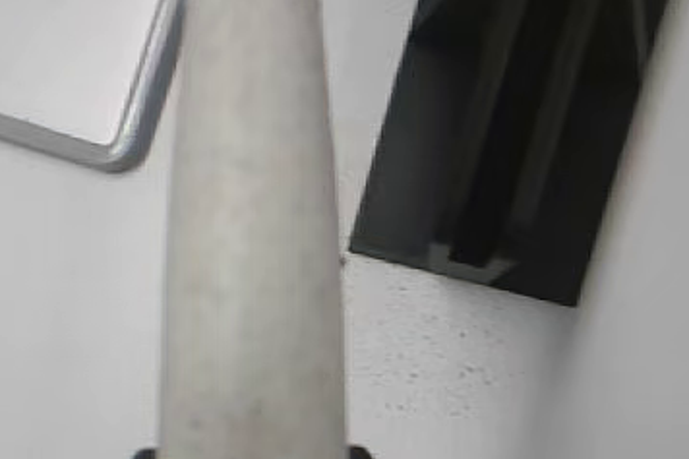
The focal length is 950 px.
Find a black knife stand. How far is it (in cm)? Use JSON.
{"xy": [523, 88], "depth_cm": 20.8}
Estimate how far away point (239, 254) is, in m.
0.087
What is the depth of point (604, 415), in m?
0.318
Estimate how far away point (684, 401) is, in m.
0.314
